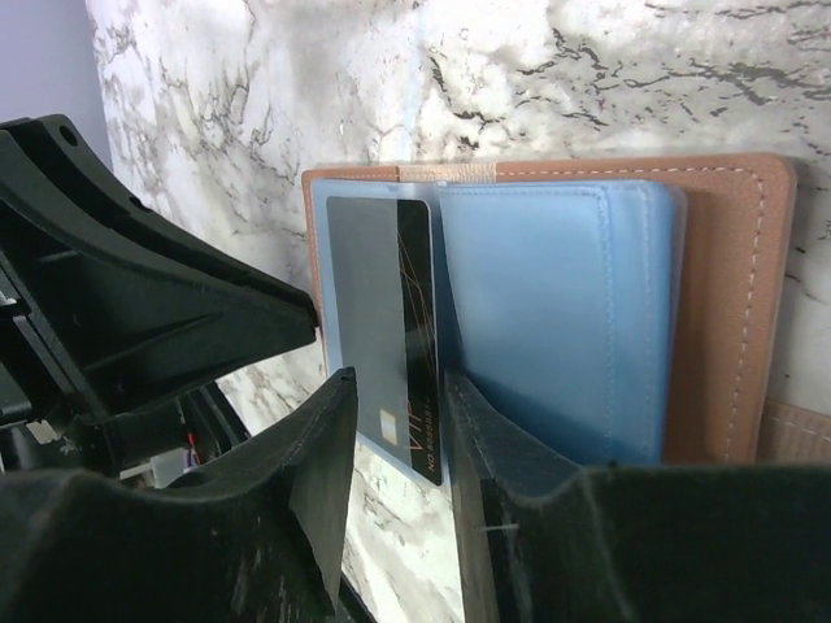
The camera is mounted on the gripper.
gripper pushed 2 inches where it points... still short of the thin credit card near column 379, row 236?
Answer:
nope
